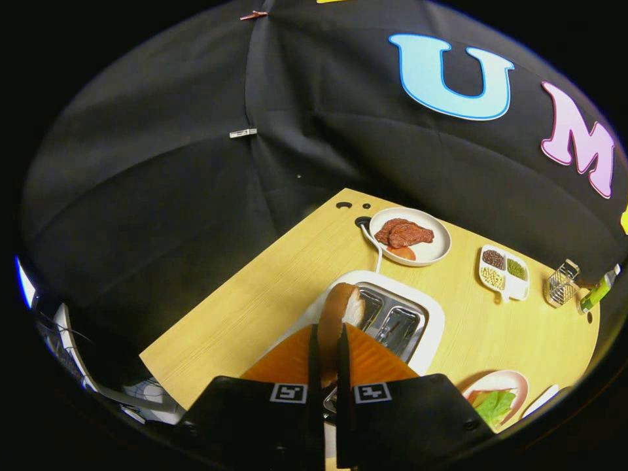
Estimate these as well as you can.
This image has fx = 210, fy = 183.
Taking depth into account, the white plate located at [438, 252] and the spot at pixel [411, 140] are 346 mm apart.
Of the white toaster located at [425, 308] and the spot at pixel [369, 251], the one farther from the camera is the spot at pixel [369, 251].
Relative to the camera, the white plate located at [438, 252] sits at a depth of 439 mm.
Comparing the spot at pixel [227, 106] with the spot at pixel [295, 382], the nearer to the camera is the spot at pixel [295, 382].
